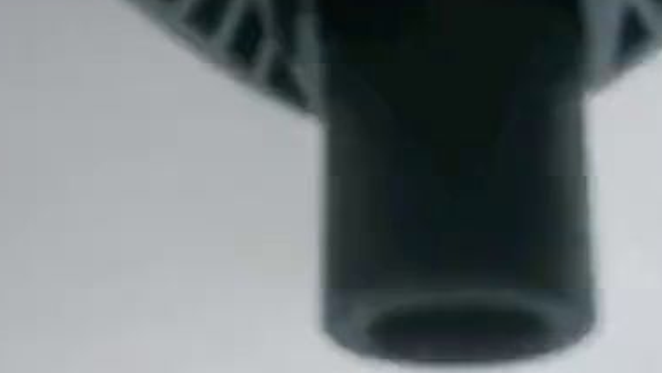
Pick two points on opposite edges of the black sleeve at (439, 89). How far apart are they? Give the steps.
Real size ≈ 2.8 cm
Endpoints: (324, 93), (586, 86)
Size in pixels = √((586 - 324)² + (93 - 86)²) = 262 px
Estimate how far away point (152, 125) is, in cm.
18.8
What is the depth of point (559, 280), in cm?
7.9
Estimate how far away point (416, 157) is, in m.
0.078
